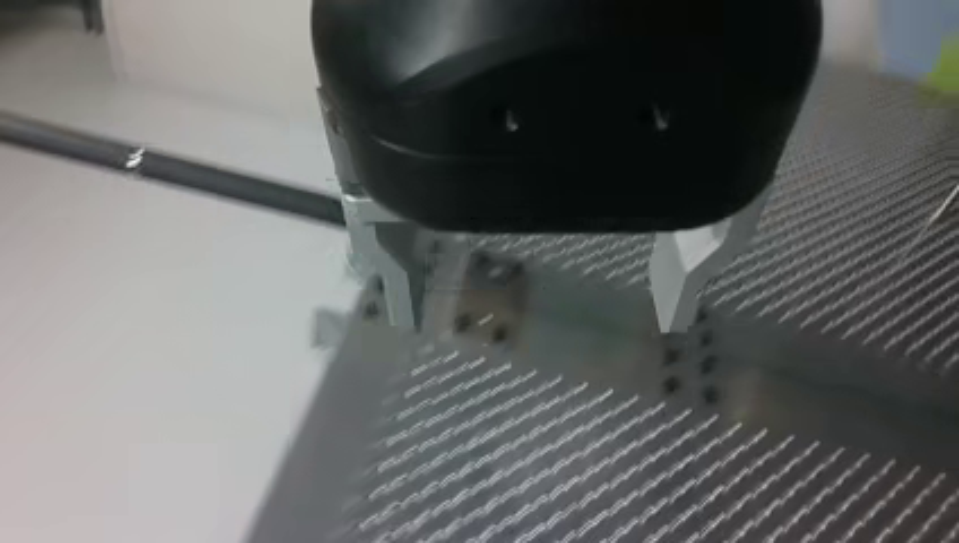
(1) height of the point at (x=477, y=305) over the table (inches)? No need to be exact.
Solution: Its height is 0 inches.
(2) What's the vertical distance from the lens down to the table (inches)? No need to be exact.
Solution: The camera is at 15 inches.
